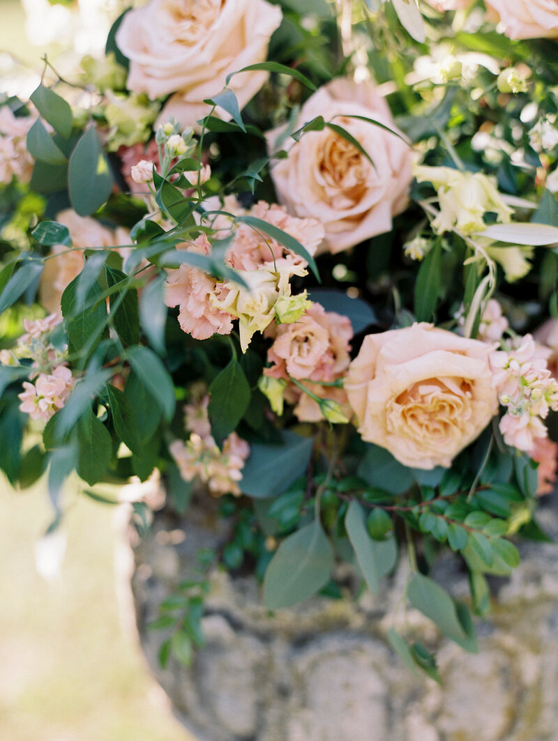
What's the camera depth reading for the eucalyptus leaf at 298,567, in millimetres? Roughly is fine. Answer: 484 millimeters.
What's the camera depth reading for the peach rose at 344,167, in millimetres? Roughly is fine. Answer: 471 millimeters.
What's the camera depth reading for the green leaf at 273,69, in millimetres? Roughly is fine. Answer: 410 millimeters.
What's the camera depth reading for the pointed green leaf at 369,548, in millimetres? Roughly is fine. Answer: 466 millimeters.
